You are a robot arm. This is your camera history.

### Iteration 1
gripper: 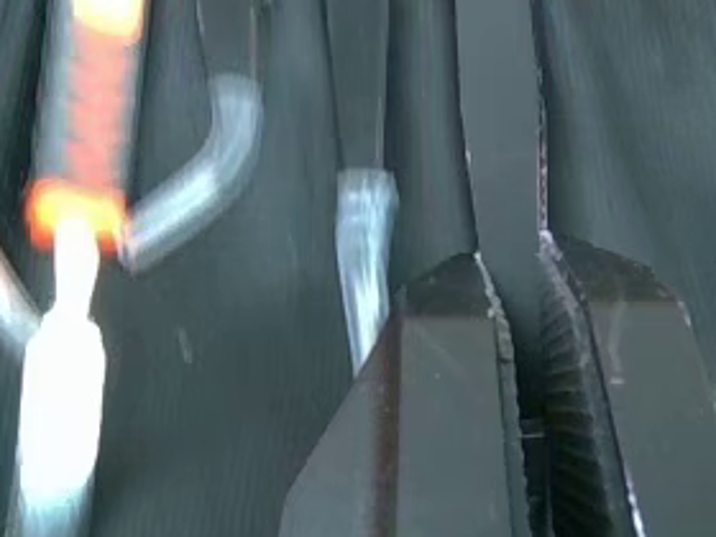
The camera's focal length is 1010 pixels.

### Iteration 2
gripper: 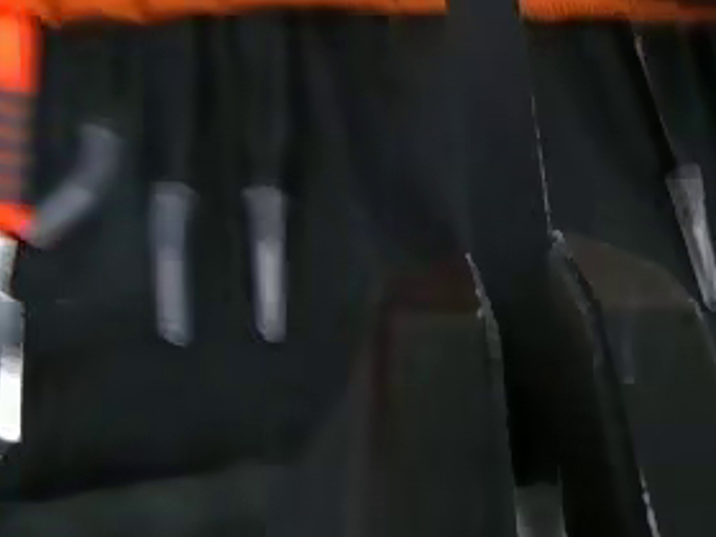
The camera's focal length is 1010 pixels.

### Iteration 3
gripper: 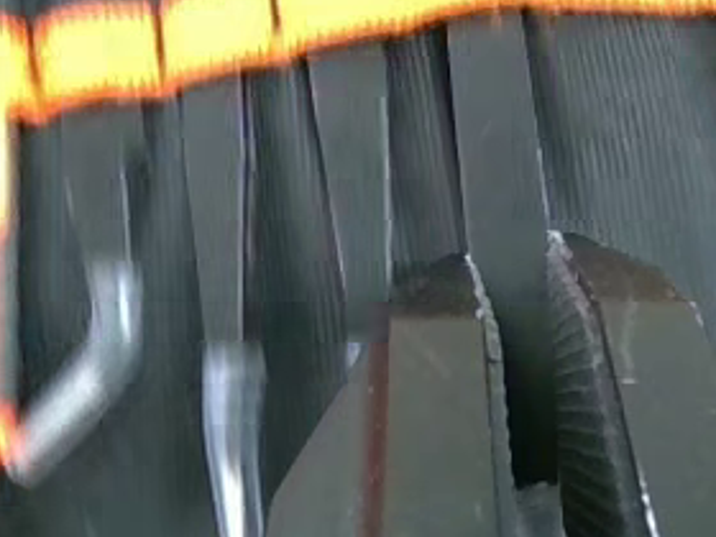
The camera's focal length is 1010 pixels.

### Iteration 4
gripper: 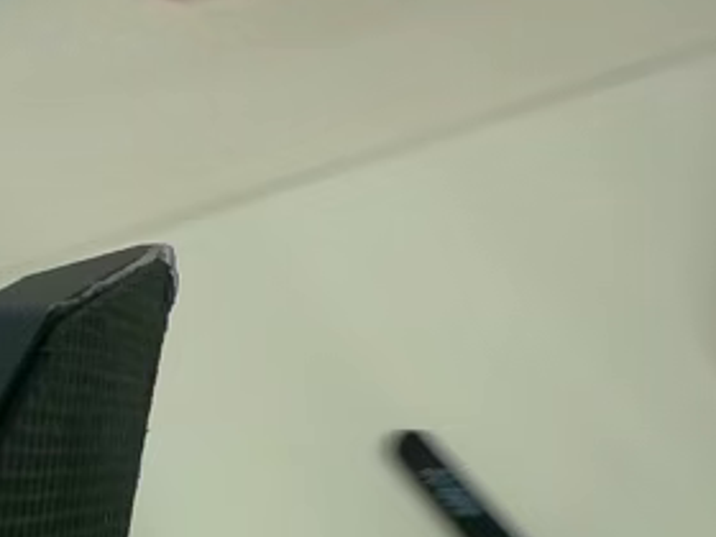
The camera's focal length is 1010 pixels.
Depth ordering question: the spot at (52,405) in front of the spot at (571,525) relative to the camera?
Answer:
yes
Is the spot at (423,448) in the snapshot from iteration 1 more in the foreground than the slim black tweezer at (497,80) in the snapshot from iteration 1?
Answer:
yes
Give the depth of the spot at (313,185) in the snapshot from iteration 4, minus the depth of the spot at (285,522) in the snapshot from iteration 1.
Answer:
23.2 centimetres
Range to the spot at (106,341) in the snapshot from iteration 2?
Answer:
approximately 15.6 centimetres
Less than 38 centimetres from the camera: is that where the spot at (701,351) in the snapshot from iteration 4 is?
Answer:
yes
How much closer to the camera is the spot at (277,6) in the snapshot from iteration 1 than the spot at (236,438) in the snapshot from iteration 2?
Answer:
3.7 centimetres
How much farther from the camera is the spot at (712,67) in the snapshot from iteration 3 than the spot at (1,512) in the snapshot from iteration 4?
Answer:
5.3 centimetres
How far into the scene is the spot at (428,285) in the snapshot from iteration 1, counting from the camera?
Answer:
approximately 8.3 centimetres
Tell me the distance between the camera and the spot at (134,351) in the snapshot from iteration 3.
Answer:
approximately 11.1 centimetres
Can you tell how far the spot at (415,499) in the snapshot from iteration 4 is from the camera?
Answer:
approximately 21.8 centimetres
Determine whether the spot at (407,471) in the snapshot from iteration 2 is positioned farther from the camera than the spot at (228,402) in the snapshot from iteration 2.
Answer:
no
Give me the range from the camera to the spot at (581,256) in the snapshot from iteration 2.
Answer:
approximately 8.6 centimetres
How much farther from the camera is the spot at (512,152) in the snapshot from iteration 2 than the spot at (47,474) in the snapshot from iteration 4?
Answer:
2.4 centimetres
